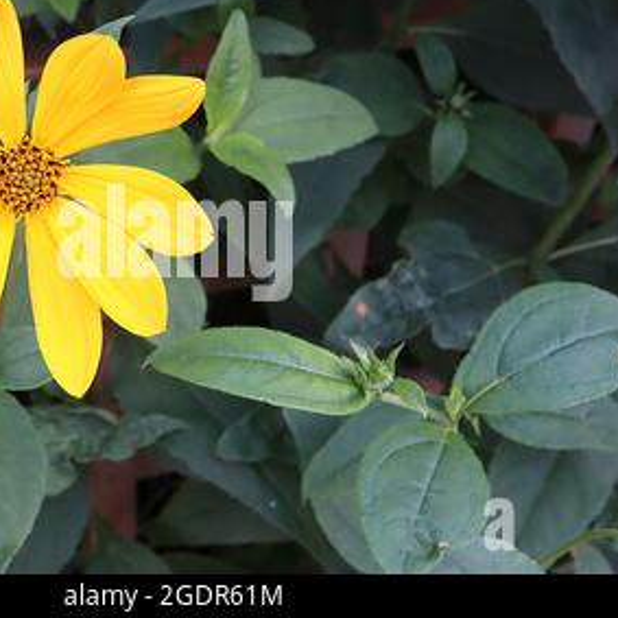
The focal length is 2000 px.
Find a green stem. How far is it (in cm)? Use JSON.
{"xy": [577, 201], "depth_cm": 51.2}
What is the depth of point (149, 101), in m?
0.370
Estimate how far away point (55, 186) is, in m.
0.393
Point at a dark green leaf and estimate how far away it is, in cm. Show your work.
Pixel: (263, 370)
Opposite edges: (160, 348), (367, 398)
Size in pixels = sqrt((367 - 160)^2 + (398 - 348)^2) = 213 px
Real size: about 4.2 cm
Distance = focal length * real size / size in pixels = 2000 * 4.2 / 213 = 39.4 cm
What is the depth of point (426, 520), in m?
0.384
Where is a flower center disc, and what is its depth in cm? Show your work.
Pixel: (25, 175)
Opposite edges: (3, 145), (42, 206)
Size in pixels = sqrt((42 - 3)^2 + (206 - 145)^2) = 72 px
Real size: about 1.4 cm
Distance = focal length * real size / size in pixels = 2000 * 1.4 / 72 = 38.9 cm
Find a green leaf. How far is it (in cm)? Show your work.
Pixel: (201, 448)
Opposite edges: (112, 352), (339, 562)
Size in pixels = sqrt((339 - 112)^2 + (562 - 352)^2) = 309 px
Real size: about 7.7 cm
Distance = focal length * real size / size in pixels = 2000 * 7.7 / 309 = 49.8 cm
